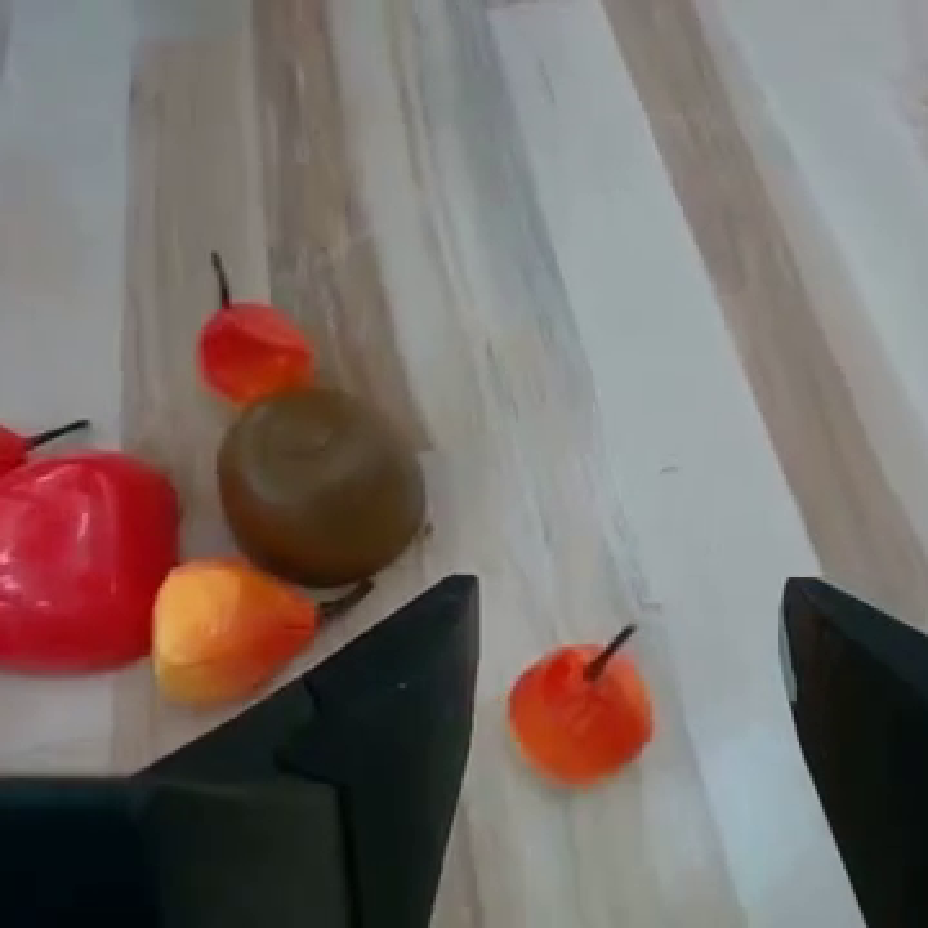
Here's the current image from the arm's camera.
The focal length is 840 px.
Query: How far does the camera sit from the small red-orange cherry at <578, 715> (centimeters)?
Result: 17.1
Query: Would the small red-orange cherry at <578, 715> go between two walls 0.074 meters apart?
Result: Yep.
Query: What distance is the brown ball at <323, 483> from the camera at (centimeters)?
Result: 19.4
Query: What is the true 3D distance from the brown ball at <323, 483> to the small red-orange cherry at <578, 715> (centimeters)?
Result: 7.8
